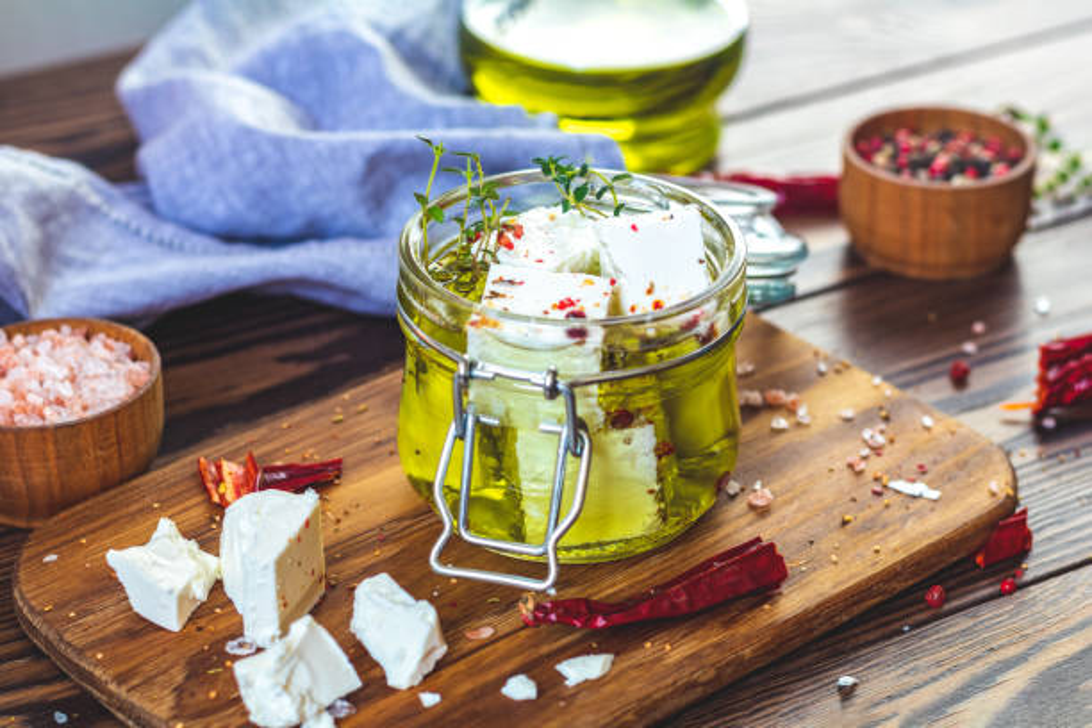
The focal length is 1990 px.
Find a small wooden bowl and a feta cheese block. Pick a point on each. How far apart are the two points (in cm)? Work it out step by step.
Small wooden bowl: pixel (934, 206), depth ≈ 73.9 cm
Feta cheese block: pixel (273, 559), depth ≈ 54.8 cm
Offset in the image plane ≈ 24.7 cm
Depth offset = 73.9 - 54.8 = 19.1 cm
Distance = sqrt(offset in the image plane^2 + depth offset^2) = sqrt(24.7^2 + 19.1^2) = 31.2 cm
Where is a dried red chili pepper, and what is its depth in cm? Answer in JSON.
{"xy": [673, 595], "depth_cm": 57.1}
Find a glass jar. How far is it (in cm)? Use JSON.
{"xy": [570, 398], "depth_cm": 54.5}
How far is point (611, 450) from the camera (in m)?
0.565
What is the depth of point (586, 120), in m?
0.790
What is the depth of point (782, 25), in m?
1.017
